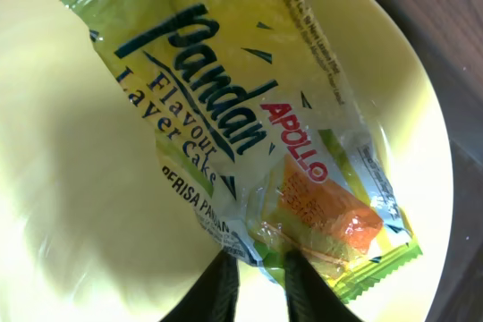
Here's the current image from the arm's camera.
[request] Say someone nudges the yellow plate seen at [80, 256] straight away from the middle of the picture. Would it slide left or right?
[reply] left
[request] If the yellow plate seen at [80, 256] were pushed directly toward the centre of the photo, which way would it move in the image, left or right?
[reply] right
